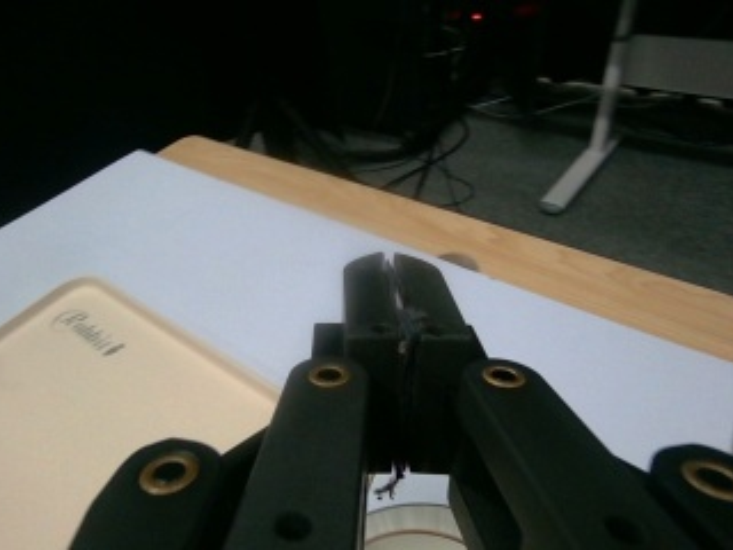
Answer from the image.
farther of the point at x=679, y=63 and the point at x=406, y=140: The point at x=406, y=140
farther of the point at x=658, y=257 and the point at x=310, y=415: The point at x=658, y=257
farther of the point at x=40, y=287 and the point at x=445, y=111: The point at x=445, y=111
distance from camera to the point at x=562, y=79: 2.05 meters
distance from the point at x=679, y=63 to the point at x=40, y=287: 1.67 meters
